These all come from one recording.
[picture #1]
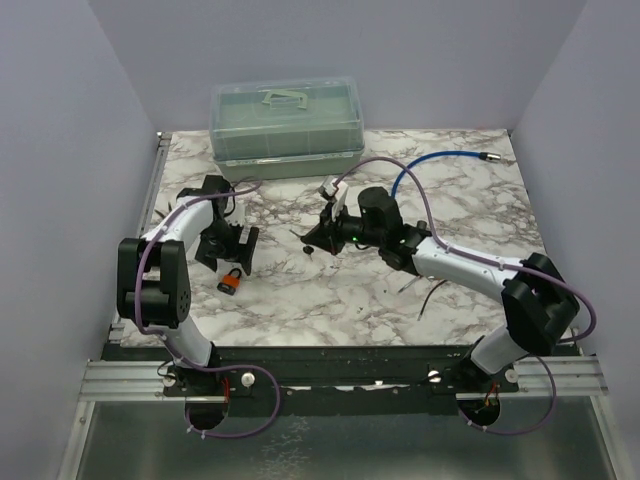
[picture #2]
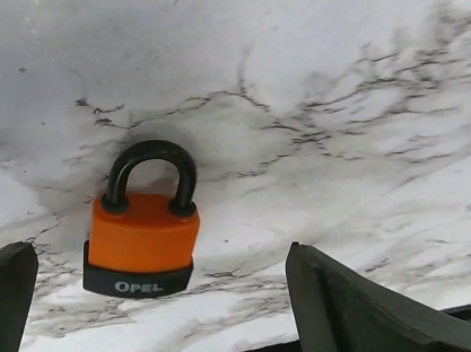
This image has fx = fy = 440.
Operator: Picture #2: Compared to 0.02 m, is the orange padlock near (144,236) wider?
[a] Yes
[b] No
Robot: a
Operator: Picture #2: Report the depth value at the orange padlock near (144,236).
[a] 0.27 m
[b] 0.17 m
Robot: b
